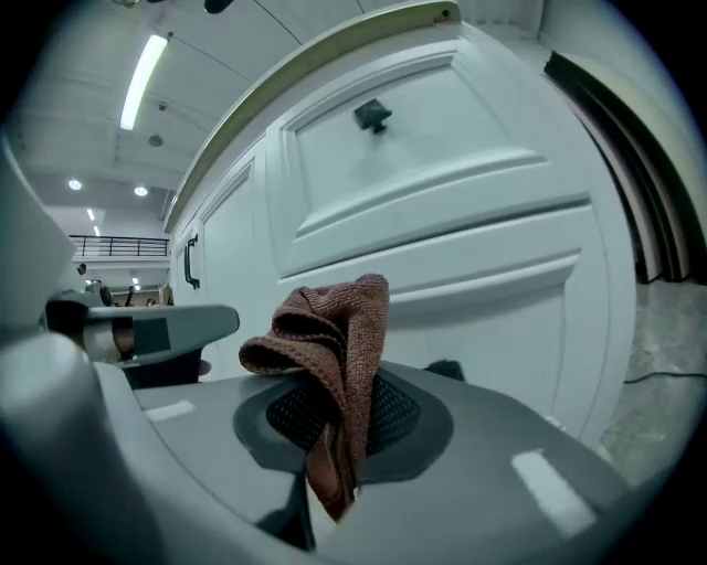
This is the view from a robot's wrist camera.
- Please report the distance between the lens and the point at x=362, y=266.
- It's about 126 millimetres away.
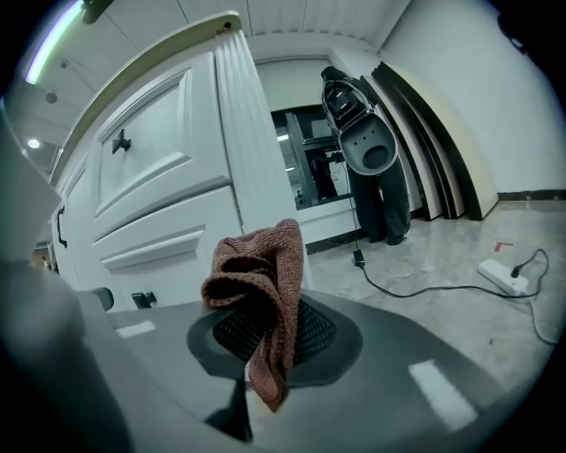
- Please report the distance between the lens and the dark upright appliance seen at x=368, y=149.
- It's about 699 millimetres away.
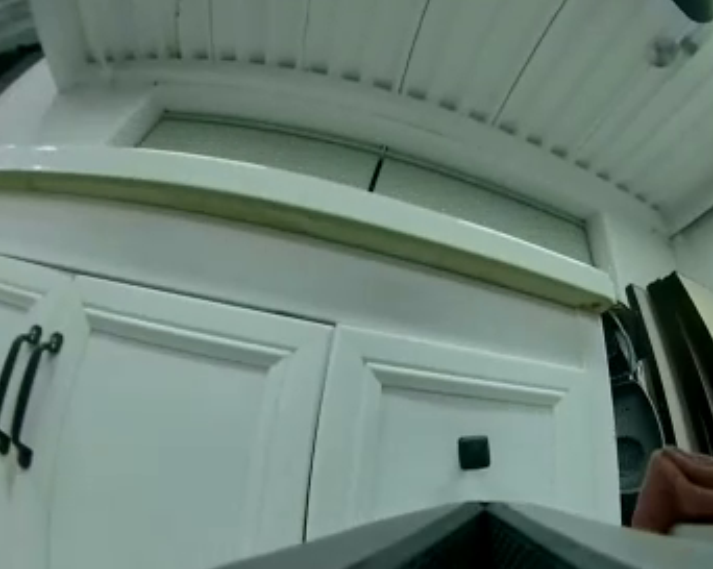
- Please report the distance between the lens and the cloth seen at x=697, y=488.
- It's about 75 millimetres away.
